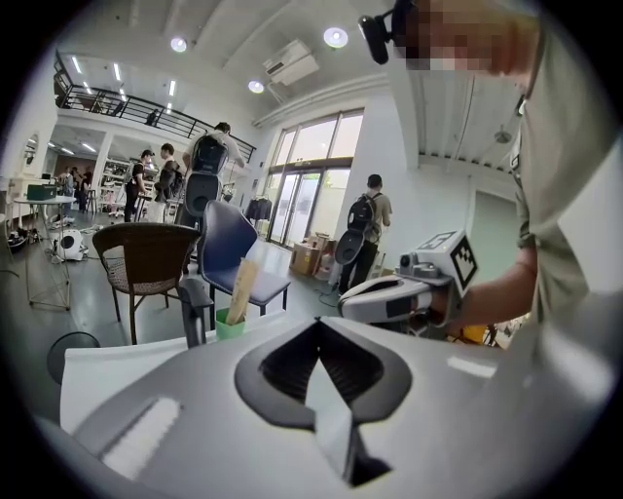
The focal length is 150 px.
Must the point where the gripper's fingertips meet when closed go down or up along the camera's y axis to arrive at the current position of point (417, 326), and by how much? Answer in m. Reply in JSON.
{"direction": "down", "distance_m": 0.047}

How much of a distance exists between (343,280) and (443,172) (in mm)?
2538

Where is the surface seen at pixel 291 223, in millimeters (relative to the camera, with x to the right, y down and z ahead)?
(-677, -705, 4112)

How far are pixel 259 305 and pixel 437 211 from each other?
2.82 meters

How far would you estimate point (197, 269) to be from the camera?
1.49 m

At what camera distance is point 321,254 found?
2.68 metres

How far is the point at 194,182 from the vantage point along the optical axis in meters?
1.08

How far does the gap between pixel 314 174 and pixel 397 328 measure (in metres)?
4.16

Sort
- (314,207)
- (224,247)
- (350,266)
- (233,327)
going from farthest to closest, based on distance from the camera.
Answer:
1. (314,207)
2. (350,266)
3. (224,247)
4. (233,327)

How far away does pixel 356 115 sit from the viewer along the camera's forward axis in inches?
121.42

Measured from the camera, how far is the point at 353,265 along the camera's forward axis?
1.89 m

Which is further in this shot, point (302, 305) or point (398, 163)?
point (398, 163)

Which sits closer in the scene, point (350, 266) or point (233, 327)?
point (233, 327)

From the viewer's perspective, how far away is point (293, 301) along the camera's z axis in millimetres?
1563

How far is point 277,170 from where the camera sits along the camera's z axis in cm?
442.8

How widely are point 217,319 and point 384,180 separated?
307.1 centimetres

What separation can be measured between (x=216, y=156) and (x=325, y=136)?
3.52m

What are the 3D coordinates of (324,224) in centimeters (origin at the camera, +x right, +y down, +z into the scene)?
(22.3, -57.3, 349.5)

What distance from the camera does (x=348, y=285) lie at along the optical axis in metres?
1.92

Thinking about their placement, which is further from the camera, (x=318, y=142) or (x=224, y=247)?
(x=318, y=142)

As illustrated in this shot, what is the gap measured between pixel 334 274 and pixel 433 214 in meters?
1.98

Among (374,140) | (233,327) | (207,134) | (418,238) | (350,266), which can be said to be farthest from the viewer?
(374,140)

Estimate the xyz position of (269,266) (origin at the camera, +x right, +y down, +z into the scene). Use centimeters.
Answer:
(-81.4, 32.0, 251.5)

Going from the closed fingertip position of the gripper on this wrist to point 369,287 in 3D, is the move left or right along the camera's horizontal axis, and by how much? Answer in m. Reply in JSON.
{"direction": "right", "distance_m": 0.067}

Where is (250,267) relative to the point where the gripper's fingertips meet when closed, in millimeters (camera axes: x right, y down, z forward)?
(-141, -14, 177)

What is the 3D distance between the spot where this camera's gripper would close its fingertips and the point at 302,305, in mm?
1522

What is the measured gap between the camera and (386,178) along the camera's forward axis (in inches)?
97.71
